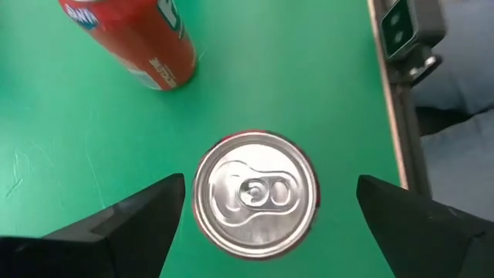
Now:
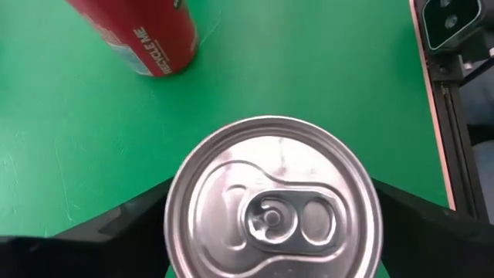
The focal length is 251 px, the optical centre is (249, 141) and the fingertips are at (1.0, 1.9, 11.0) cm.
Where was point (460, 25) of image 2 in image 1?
[405, 40]
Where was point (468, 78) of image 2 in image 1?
[418, 80]
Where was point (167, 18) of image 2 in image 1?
[174, 47]
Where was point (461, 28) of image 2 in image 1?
[406, 43]
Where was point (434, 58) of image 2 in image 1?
[391, 64]
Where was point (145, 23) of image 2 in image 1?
[157, 54]
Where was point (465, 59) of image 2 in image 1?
[411, 66]
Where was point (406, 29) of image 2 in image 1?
[367, 40]
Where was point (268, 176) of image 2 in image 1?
[251, 169]
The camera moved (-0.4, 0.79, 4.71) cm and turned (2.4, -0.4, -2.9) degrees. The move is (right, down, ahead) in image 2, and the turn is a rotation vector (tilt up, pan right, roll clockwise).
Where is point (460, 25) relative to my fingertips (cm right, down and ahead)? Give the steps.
Same point in image 1: (405, 40)
Lens distortion: small
Corrected for the turn = (405, 40) rotated by (-2.4, 0.4, 2.9) degrees = (410, 60)
Shift in x = 410 - 460 = -50 px
Pixels from centre = 410 - 249 = 161 px
Depth = (focal length · move right - pixels from centre · move ahead) / shift = (251 · (-0.4) - 161 · 4.71) / (-50) = (-100.4 - 758.31) / (-50) = -858.71 / (-50) = 17.2 cm
Right of the camera ≈ 14.7 cm
Down from the camera ≈ -8.0 cm
Offset = (right, down, depth) - fingertips = (14.7, -8.0, 17.2) - (1.0, 1.9, 11.0) = (13.7, -9.9, 6.2) cm
Between the fingers? no
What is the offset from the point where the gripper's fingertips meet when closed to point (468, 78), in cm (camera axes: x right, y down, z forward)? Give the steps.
Same point in image 1: (418, 80)
Lens distortion: small
Corrected for the turn = (418, 80) rotated by (-2.4, 0.4, 2.9) degrees = (422, 99)
Shift in x = 422 - 468 = -46 px
Pixels from centre = 422 - 249 = 173 px
Depth = (focal length · move right - pixels from centre · move ahead) / shift = (251 · (-0.4) - 173 · 4.71) / (-46) = (-100.4 - 814.83) / (-46) = -915.23 / (-46) = 19.9 cm
Right of the camera ≈ 17.7 cm
Down from the camera ≈ -5.1 cm
Offset = (right, down, depth) - fingertips = (17.7, -5.1, 19.9) - (1.0, 1.9, 11.0) = (16.7, -7.0, 8.9) cm
Between the fingers? no
